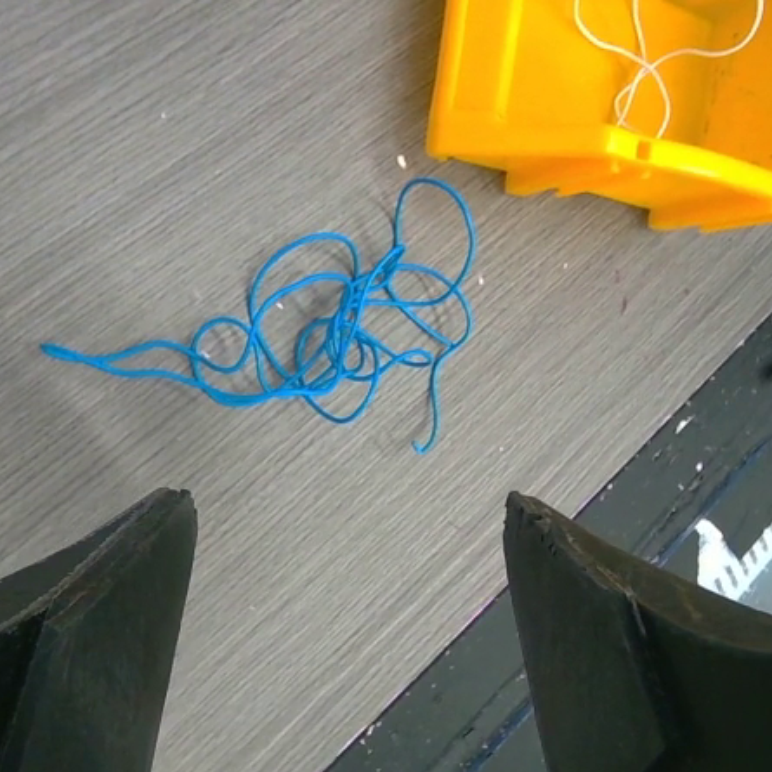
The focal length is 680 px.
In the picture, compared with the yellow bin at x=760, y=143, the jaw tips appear lower.
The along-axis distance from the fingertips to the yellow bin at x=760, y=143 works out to 21.6 cm.
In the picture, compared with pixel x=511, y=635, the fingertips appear higher.
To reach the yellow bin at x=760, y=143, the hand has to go right.
